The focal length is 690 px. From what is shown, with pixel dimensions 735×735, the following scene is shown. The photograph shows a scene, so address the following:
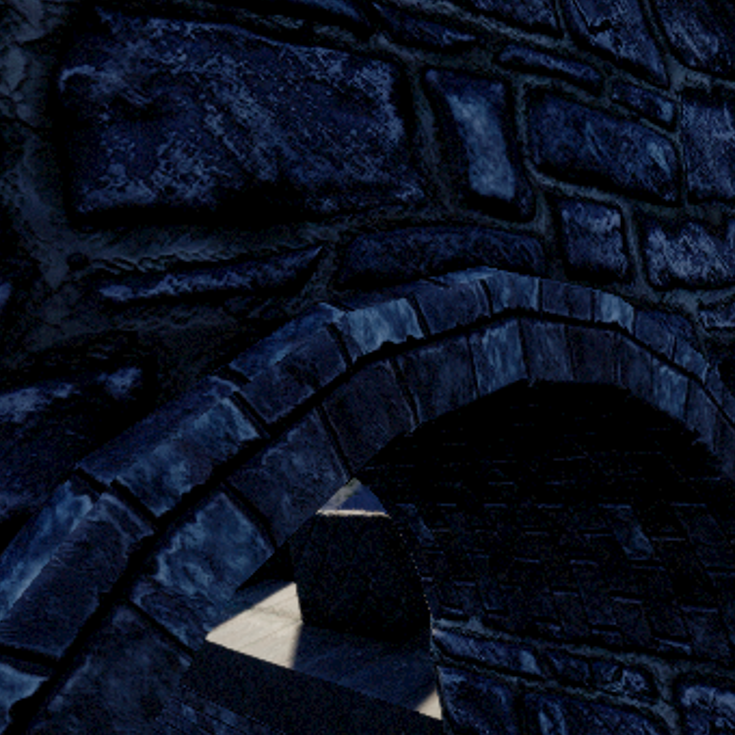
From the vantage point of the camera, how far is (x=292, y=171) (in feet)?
4.94

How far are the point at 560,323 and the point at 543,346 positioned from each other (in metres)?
0.11

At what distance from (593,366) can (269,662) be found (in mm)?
4766

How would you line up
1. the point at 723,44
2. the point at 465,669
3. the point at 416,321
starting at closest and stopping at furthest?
the point at 416,321 < the point at 723,44 < the point at 465,669

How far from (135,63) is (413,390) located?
86 centimetres

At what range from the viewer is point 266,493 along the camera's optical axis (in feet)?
4.19

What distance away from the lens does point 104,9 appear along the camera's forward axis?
128 cm

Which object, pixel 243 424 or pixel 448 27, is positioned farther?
pixel 448 27

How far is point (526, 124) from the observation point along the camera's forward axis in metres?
2.07

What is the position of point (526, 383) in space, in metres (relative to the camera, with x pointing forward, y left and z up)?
(1.79, -0.42, -0.03)

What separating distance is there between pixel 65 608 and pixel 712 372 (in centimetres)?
216

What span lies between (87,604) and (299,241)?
0.78 meters

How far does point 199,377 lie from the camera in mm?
1329

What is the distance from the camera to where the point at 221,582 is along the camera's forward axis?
121cm

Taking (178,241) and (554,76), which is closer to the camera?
(178,241)

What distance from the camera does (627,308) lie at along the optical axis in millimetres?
2111

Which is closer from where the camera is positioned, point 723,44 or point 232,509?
point 232,509

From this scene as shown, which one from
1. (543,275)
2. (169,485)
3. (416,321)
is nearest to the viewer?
(169,485)

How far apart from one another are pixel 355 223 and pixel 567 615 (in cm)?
258

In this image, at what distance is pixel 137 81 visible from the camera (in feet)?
4.30

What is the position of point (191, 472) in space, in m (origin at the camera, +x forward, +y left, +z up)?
(1.20, 0.28, -0.16)

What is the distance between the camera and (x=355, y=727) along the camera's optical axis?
506 centimetres

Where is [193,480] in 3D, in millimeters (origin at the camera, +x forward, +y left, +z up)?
(1199, 279, -177)
